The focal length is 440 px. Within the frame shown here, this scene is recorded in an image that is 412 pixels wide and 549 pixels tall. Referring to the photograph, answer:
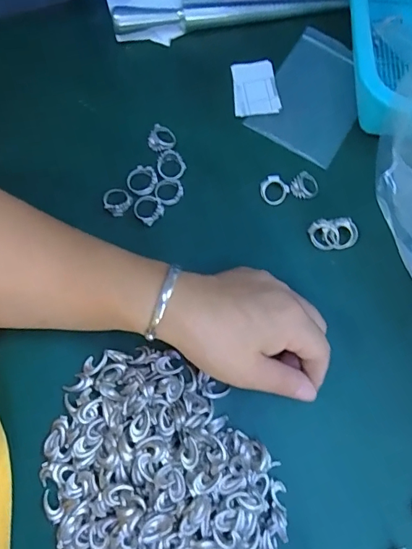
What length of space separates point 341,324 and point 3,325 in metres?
0.248

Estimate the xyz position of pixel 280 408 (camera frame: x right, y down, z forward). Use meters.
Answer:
(0.056, 0.100, 0.325)

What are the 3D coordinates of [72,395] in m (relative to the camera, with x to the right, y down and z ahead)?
(-0.091, 0.083, 0.298)

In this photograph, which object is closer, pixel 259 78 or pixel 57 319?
pixel 57 319

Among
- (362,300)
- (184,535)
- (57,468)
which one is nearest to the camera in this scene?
(184,535)

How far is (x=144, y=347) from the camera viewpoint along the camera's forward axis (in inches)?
12.25

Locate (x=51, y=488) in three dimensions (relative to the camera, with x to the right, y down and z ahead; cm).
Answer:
(-10.0, 13.8, 28.1)

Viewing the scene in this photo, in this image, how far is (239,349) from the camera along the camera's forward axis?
260 millimetres

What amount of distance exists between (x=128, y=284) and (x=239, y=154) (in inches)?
6.38

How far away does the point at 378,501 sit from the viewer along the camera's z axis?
0.298 meters

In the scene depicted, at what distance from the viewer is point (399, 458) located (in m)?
0.308

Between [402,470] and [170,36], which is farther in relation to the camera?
[170,36]

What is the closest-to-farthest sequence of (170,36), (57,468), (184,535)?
(184,535), (57,468), (170,36)

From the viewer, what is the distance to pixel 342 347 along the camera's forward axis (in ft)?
1.118

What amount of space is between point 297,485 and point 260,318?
13.6 centimetres

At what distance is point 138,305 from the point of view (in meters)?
0.263

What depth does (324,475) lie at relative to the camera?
0.308m

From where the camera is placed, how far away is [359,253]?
0.349 metres

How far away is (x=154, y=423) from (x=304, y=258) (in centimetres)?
17.7

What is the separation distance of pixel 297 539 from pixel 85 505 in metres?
0.143

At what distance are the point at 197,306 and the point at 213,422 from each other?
9.2 cm

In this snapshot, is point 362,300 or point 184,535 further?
point 362,300

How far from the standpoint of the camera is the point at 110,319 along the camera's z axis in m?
0.279
